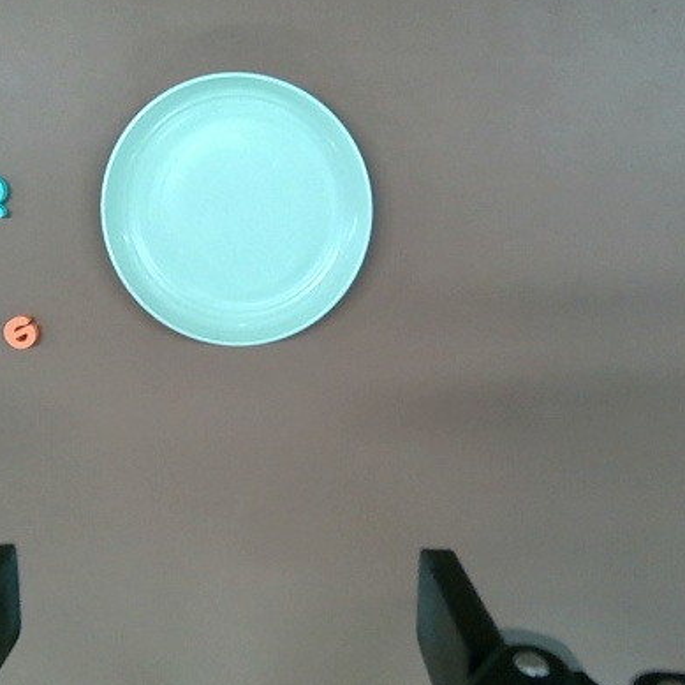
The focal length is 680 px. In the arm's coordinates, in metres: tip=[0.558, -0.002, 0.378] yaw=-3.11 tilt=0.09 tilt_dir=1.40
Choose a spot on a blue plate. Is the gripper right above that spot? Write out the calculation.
Blue plate: pixel (236, 189)
Going straight down, the gripper lands at: (260, 293)
Error right in the image ≈ -0.016 m
Error up in the image ≈ 0.080 m
Image right, in the arm's axes = (cos(yaw), sin(yaw)) = (cos(-3.11), sin(-3.11)) = (-1.000, -0.032)
Image up, in the arm's axes = (-sin(yaw), cos(yaw)) = (0.032, -1.000)
Move = error right * image right + error up * image up = -0.016 * (-1.000, -0.032) + 0.080 * (0.032, -1.000) = (0.019, -0.079) m
Target = tip + move = (0.558, -0.002) + (0.019, -0.079) = (0.577, -0.081) m
Length of the move = sqrt(0.019^2 + (-0.079)^2) = 0.081 m
Lined up (within 0.02 m)? 0.081 >= 0.02, so no
